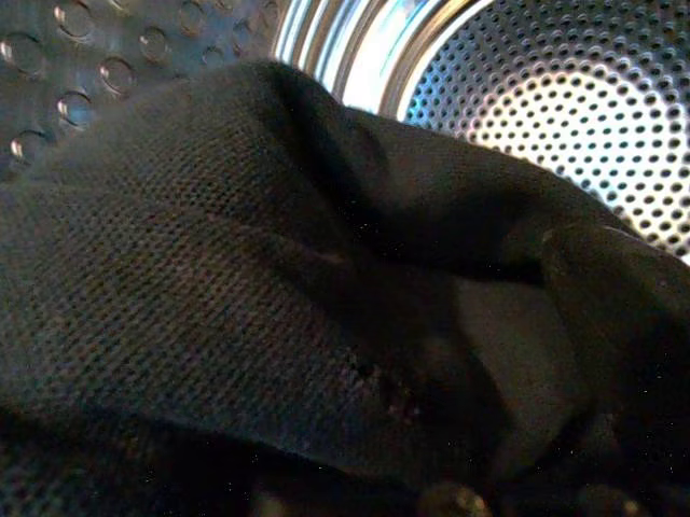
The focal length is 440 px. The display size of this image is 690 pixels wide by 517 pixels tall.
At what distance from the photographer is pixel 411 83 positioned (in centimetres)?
48.2

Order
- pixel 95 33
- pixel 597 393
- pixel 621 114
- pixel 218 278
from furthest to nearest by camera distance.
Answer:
pixel 621 114
pixel 95 33
pixel 597 393
pixel 218 278

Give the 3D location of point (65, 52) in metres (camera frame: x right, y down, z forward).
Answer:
(-0.160, -0.115, 0.247)

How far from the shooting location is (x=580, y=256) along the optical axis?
0.080 metres

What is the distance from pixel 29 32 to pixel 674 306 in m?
0.300

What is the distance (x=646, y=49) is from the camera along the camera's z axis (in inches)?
14.82

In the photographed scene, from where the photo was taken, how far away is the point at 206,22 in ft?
1.117

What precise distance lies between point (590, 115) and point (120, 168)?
455mm

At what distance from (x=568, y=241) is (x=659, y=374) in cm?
2.7

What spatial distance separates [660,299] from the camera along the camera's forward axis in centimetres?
6.4

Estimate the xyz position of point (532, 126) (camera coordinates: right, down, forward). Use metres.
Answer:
(0.188, -0.128, 0.437)

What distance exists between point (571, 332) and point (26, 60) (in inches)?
11.47

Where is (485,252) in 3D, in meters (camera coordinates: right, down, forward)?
(0.032, 0.000, 0.100)

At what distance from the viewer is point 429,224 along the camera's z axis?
0.090 meters

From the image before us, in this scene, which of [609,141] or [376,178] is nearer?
[376,178]

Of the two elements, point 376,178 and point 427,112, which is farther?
point 427,112

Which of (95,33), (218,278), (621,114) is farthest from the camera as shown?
(621,114)

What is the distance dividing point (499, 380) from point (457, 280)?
2.4 centimetres

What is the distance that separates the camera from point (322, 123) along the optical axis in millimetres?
78

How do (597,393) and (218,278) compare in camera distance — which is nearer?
(218,278)

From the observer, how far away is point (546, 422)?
3.44 inches

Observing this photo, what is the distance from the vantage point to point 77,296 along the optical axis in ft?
0.172

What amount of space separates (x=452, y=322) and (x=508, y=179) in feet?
0.107
